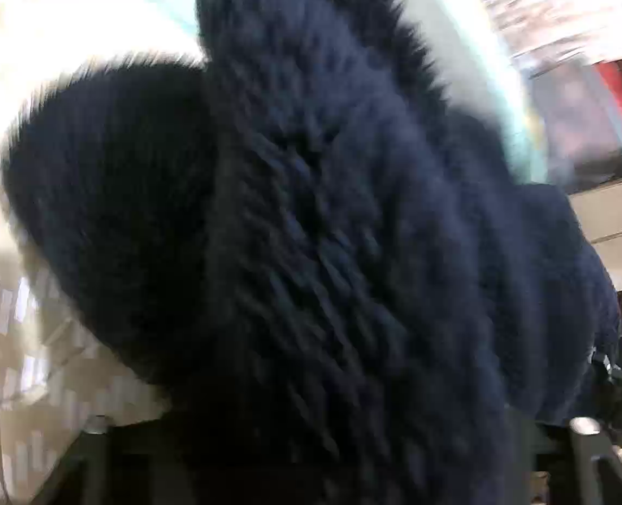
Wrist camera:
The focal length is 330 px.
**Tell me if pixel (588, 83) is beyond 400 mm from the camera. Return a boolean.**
true

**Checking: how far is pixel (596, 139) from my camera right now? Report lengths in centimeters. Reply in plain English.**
Pixel (596, 139) is at a depth of 80.8 cm.

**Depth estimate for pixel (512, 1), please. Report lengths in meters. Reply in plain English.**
The camera sees pixel (512, 1) at a depth of 0.806 m.

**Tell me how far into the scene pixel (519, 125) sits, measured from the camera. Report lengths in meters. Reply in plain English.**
Pixel (519, 125) appears at a camera distance of 0.502 m.

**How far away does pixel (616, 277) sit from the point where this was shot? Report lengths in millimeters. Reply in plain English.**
Looking through the camera, pixel (616, 277) is about 654 mm away.

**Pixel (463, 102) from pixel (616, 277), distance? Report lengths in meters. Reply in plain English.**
Taking depth into account, pixel (463, 102) and pixel (616, 277) are 0.746 m apart.

